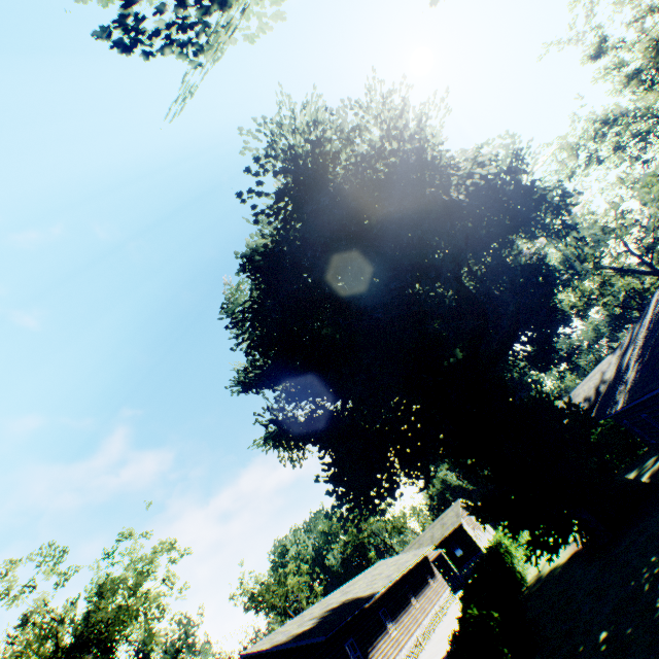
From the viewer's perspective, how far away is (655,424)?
15.2 m

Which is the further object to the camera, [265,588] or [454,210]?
[265,588]

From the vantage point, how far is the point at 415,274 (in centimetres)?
1880

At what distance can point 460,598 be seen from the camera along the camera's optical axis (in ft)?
48.7

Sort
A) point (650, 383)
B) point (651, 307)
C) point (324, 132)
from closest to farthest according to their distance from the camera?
1. point (650, 383)
2. point (651, 307)
3. point (324, 132)

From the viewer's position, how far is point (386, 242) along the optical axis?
16.8m

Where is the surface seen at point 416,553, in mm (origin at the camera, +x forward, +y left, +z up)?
(33750, -8912, -22939)

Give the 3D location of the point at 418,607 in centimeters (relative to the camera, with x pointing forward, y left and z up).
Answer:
(2769, -748, -2332)

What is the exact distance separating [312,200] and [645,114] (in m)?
29.9

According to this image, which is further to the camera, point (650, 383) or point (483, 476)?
point (483, 476)

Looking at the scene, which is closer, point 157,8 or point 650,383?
point 157,8

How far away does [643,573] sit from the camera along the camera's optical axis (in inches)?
416

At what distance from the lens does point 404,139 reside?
12078mm

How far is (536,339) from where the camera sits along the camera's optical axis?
72.3 feet

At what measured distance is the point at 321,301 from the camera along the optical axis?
20.7 metres

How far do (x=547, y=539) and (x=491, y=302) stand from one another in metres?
14.6

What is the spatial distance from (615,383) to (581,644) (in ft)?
37.1

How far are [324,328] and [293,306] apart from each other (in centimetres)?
273

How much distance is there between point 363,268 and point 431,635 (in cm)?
2981

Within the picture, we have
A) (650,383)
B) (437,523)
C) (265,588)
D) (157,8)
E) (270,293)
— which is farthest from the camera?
(265,588)

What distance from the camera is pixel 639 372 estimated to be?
10.2 meters

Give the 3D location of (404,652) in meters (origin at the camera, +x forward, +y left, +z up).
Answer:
(23.03, -5.22, -22.56)

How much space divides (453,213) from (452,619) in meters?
30.7
